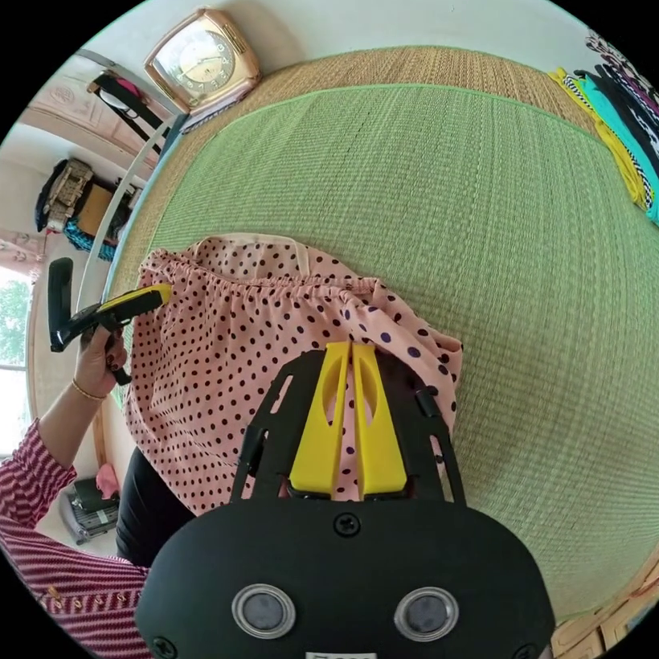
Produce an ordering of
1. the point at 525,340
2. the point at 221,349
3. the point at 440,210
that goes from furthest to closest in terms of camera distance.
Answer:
the point at 221,349 → the point at 440,210 → the point at 525,340

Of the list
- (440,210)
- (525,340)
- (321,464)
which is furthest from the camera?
(440,210)

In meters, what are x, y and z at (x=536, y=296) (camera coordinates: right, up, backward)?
(0.174, 0.033, -0.141)

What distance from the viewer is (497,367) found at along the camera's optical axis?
0.481 ft

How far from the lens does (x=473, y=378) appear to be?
153 millimetres

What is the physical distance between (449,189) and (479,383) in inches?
7.39

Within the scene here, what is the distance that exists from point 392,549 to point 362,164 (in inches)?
12.22

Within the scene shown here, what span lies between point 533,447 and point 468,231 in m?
0.198

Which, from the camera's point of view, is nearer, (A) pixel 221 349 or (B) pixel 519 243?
(B) pixel 519 243

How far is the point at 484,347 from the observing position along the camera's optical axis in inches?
6.05

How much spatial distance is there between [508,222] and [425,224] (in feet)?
0.270

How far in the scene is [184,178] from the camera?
431mm

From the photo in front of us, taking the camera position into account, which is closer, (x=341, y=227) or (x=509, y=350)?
(x=509, y=350)

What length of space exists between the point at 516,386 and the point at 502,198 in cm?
18.0

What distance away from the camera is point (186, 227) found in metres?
0.360

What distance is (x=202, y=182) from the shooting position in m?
0.375

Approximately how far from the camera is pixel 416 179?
0.198 m

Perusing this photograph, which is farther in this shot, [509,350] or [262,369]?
[262,369]

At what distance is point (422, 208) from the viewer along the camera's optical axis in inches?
7.54

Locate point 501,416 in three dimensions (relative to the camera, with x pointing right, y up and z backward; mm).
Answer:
(137, -67, -138)

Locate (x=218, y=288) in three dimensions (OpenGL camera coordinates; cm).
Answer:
(-12.8, 4.8, -24.2)

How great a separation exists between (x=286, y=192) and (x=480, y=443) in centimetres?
34.4

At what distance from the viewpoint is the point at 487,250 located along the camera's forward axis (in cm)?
16.3
